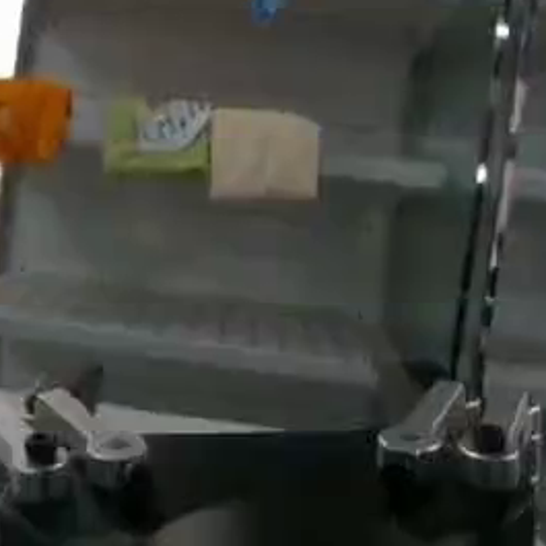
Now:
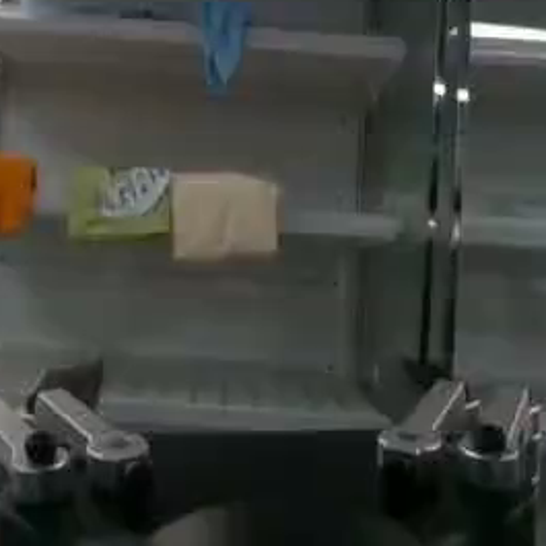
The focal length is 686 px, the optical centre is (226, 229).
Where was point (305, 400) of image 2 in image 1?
[335, 347]
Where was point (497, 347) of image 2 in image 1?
[533, 303]
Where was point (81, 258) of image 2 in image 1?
[113, 189]
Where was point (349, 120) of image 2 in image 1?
[398, 59]
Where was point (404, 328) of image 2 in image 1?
[442, 281]
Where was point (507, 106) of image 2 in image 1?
out of view
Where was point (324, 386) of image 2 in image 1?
[353, 332]
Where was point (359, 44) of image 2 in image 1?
out of view
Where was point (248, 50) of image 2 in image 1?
out of view
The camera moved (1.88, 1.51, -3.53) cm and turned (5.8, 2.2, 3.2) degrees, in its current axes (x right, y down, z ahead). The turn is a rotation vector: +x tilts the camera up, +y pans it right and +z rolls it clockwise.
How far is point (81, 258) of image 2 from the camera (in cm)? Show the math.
In image 1: (113, 189)
Lens distortion: small
Corrected for the turn = (113, 189) rotated by (-5.8, -2.2, -3.2) degrees = (86, 266)
Shift in y = 266 - 258 = 8 px, too small to triangulate
Depth ~ 160.1 cm
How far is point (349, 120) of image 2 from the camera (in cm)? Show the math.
In image 1: (398, 59)
Lens distortion: small
Corrected for the turn = (398, 59) rotated by (-5.8, -2.2, -3.2) degrees = (360, 124)
Shift in x = 360 - 349 = 11 px
Pixels from centre = 360 - 226 = 134 px
Depth = (focal length * move right - pixels from centre * move ahead) / shift = (686 * 1.88 - 134 * (-3.53)) / 11 = (1289.68 - (-473.02)) / 11 = 1762.7 / 11 = 160.2 cm
